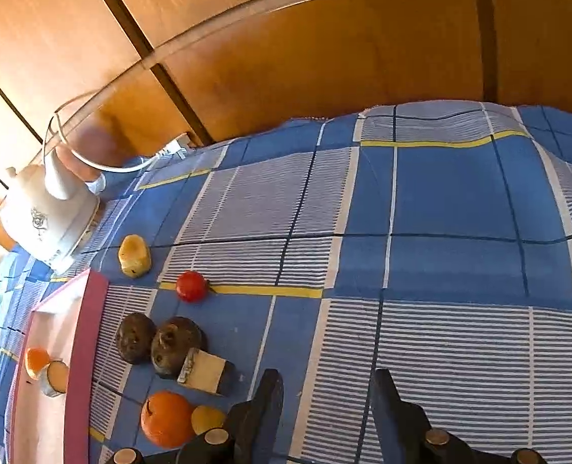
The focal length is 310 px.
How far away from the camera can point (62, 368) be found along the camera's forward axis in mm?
252

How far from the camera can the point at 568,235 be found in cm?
14.3

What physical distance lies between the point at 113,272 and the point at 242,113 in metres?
0.26

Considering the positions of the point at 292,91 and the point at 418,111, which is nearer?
the point at 418,111

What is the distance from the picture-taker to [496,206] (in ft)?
0.62

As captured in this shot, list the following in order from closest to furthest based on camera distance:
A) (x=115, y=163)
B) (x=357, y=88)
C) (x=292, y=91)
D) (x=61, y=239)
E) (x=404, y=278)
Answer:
(x=404, y=278)
(x=357, y=88)
(x=292, y=91)
(x=61, y=239)
(x=115, y=163)

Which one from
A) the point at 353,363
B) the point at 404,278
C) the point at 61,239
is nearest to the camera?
the point at 353,363

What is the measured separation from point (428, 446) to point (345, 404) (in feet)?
0.33

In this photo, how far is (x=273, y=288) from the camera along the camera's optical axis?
0.733 ft

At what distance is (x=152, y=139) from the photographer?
0.47 m

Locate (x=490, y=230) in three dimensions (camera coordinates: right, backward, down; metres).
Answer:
(0.139, -0.181, -0.007)

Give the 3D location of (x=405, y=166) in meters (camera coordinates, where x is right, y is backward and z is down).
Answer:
(0.099, -0.249, -0.059)

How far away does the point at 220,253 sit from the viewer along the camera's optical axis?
270mm

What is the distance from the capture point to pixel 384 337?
16.8 centimetres

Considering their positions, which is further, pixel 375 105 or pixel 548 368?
pixel 375 105

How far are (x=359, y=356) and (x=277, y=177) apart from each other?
192mm

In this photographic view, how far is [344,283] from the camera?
0.20 metres

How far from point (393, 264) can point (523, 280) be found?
0.09 meters

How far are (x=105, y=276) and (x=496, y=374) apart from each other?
393 mm

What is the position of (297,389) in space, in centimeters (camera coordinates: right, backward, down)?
(0.5, -16.9, 9.4)

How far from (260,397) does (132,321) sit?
0.631 feet

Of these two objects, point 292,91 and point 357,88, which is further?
point 292,91

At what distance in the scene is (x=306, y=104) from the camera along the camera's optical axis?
367 mm
